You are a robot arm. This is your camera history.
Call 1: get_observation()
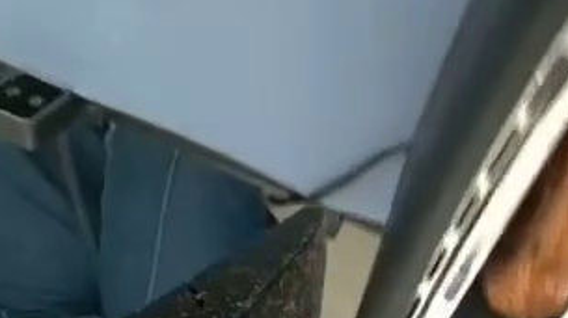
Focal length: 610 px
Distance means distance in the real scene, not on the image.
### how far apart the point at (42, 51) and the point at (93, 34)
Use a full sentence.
The vector from the point at (42, 51) to the point at (93, 34) has a length of 0.052 m.

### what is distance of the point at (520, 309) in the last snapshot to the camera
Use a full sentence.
Relative to the camera, the point at (520, 309) in the last snapshot sits at a depth of 0.205 m.

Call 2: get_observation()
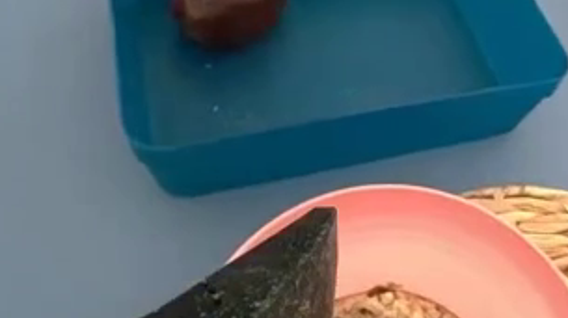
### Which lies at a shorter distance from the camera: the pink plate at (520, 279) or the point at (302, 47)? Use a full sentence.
Out of the pink plate at (520, 279) and the point at (302, 47), closest to the camera is the pink plate at (520, 279).

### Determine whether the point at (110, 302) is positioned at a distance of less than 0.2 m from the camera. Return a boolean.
False

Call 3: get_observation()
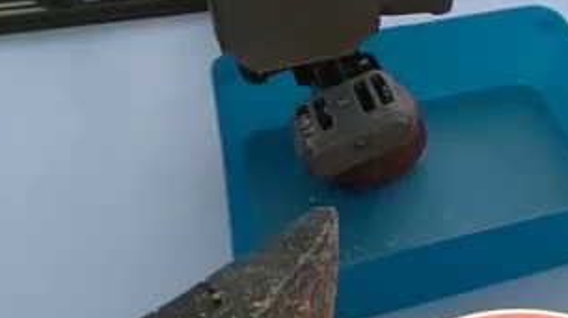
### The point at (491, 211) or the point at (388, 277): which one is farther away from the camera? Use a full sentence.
Of the pair the point at (491, 211) and the point at (388, 277), the one farther out is the point at (491, 211).

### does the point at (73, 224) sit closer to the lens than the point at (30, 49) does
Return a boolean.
True

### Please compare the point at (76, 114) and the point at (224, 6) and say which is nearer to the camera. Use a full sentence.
Measured from the camera, the closer of the point at (76, 114) and the point at (224, 6) is the point at (224, 6).

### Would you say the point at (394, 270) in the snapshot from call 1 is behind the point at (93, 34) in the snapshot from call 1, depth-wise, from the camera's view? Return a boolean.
False

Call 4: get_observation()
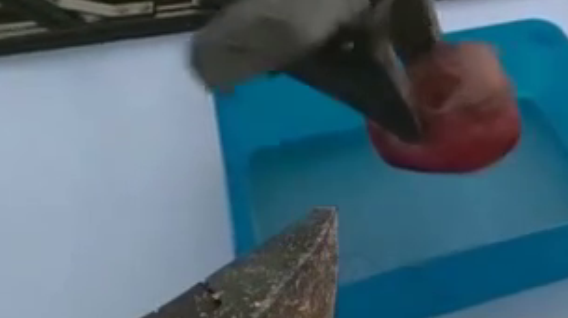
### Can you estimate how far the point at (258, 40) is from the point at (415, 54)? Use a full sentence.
Measured in 3D, the distance from the point at (415, 54) to the point at (258, 40) is 0.128 m.

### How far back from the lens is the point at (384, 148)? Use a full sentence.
The estimated depth of the point at (384, 148) from the camera is 0.283 m.

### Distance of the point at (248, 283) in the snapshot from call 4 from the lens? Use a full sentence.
The point at (248, 283) in the snapshot from call 4 has a depth from the camera of 0.076 m.

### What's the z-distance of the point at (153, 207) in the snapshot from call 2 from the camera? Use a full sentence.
The point at (153, 207) in the snapshot from call 2 appears at a camera distance of 0.355 m.

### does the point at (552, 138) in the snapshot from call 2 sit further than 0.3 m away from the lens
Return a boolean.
True

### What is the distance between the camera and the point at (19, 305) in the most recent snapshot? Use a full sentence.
The point at (19, 305) in the most recent snapshot lies at roughly 0.386 m from the camera.

